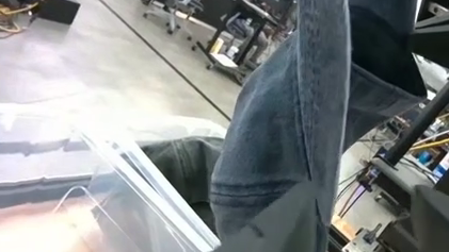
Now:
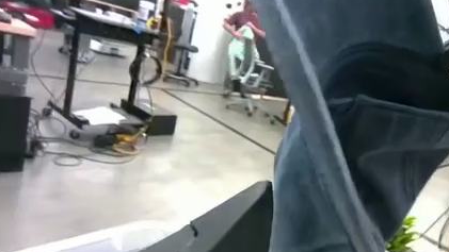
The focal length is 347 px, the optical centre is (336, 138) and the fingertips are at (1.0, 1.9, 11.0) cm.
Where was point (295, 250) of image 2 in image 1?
[254, 177]
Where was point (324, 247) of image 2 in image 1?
[281, 181]
